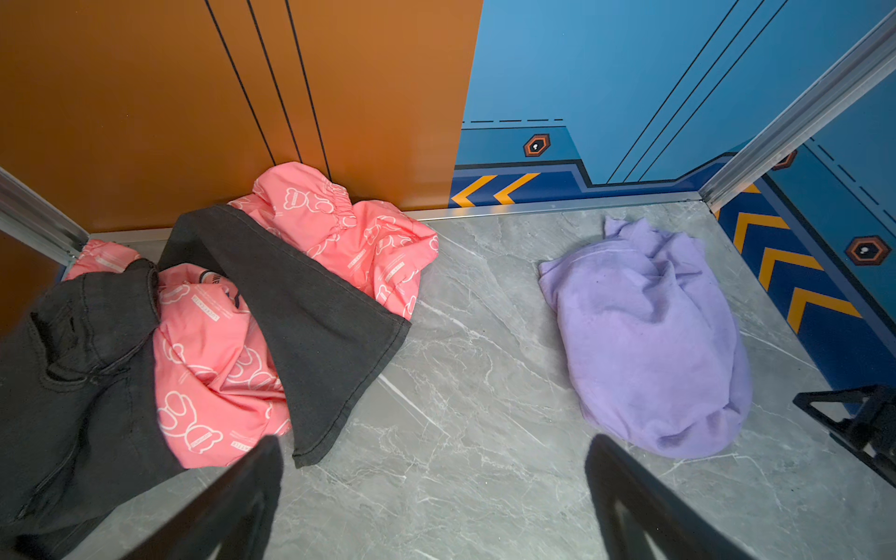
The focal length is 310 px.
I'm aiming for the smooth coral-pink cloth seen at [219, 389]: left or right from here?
left
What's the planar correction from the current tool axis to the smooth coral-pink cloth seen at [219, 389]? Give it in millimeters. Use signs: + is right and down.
-222, 154
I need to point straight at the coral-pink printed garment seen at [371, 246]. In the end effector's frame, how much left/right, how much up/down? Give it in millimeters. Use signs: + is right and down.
-96, 85
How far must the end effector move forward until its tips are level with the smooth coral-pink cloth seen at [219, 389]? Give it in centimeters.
17.8
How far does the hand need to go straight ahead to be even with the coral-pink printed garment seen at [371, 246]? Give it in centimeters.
37.5
